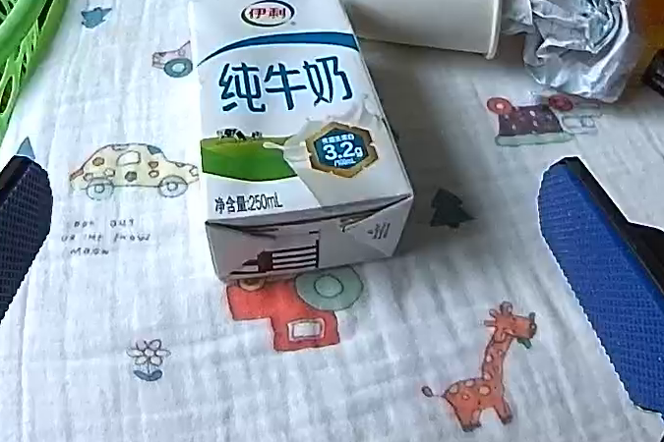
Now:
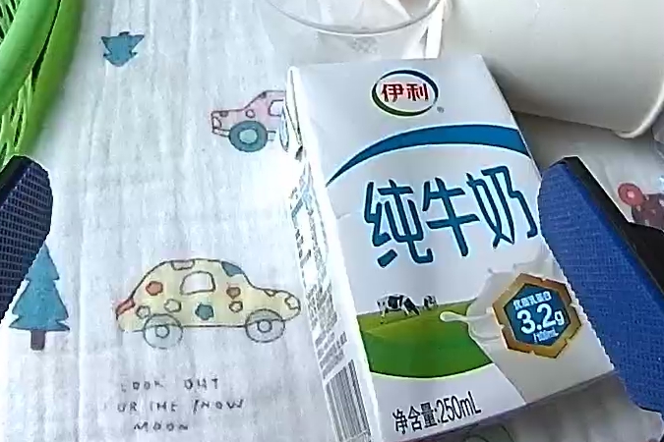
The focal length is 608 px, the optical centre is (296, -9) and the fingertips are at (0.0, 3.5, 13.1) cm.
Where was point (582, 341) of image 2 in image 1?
[376, 170]
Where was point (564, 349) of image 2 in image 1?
[358, 172]
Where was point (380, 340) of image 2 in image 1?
[213, 153]
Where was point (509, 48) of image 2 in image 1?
out of view
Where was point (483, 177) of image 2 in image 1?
[316, 63]
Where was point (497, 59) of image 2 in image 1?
out of view
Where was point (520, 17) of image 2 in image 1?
out of view
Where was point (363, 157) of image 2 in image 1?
[225, 50]
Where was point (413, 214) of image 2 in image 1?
[255, 83]
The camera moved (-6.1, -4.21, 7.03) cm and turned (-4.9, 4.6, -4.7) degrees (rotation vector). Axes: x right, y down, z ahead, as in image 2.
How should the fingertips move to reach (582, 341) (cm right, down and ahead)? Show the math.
Same point in image 1: (376, 170)
Lens distortion: too large to triangulate
Depth by eye ≈ 11.4 cm
Right of the camera ≈ 6.7 cm
Down from the camera ≈ 8.2 cm
From the fingertips = (right, down, depth) − fingertips = (6.7, 8.2, 11.4) − (0.0, 3.5, 13.1) = (6.7, 4.7, -1.7) cm
Is that point where the fingertips would close? no
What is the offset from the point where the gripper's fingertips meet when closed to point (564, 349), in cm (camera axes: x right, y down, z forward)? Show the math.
Same point in image 1: (358, 172)
Lens distortion: too large to triangulate
Depth by eye ≈ 11.3 cm
Right of the camera ≈ 6.2 cm
Down from the camera ≈ 8.3 cm
From the fingertips = (right, down, depth) − fingertips = (6.2, 8.3, 11.3) − (0.0, 3.5, 13.1) = (6.2, 4.8, -1.8) cm
Is that point where the fingertips would close? no
